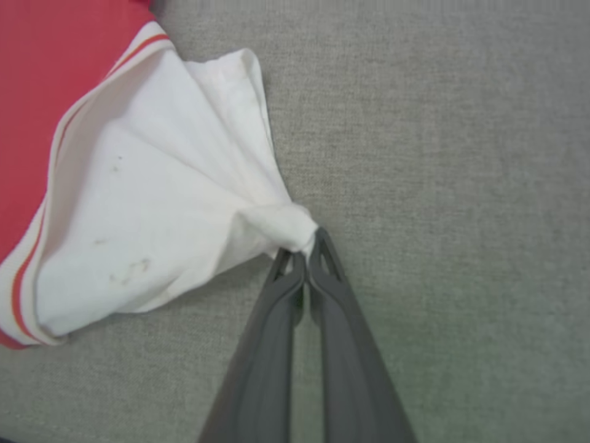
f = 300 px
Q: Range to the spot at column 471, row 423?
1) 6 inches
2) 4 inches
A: 2) 4 inches
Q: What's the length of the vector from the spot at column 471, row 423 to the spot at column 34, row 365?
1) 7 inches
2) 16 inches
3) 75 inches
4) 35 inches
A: 1) 7 inches
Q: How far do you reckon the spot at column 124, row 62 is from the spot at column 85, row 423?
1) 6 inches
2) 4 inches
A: 1) 6 inches
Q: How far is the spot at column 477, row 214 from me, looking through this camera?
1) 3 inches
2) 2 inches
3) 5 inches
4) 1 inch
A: 3) 5 inches
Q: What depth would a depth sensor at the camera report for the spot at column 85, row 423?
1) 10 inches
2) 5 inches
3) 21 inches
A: 2) 5 inches
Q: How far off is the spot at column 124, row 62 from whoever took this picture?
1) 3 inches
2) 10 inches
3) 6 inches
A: 3) 6 inches
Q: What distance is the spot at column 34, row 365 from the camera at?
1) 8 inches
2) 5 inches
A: 2) 5 inches
